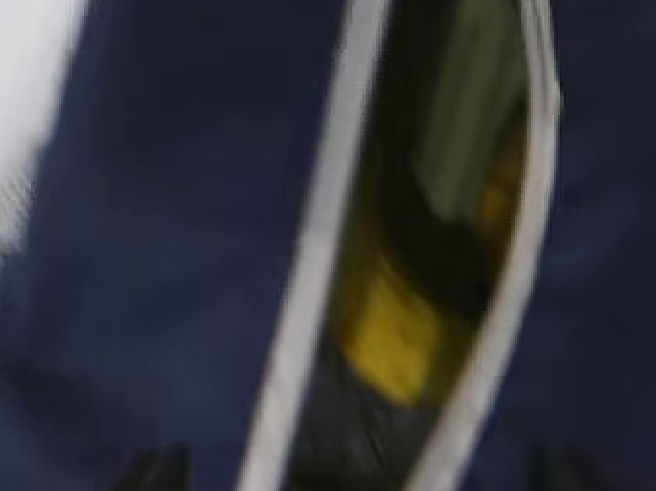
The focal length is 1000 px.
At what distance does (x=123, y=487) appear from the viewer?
107mm

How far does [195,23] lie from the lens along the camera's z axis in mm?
193

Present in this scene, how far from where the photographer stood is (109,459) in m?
0.198

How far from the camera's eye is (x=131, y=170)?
0.635 ft

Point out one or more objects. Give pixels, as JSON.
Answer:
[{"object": "lunch box lid", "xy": [469, 99]}]

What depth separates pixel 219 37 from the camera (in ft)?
0.629

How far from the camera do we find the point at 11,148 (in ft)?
1.362
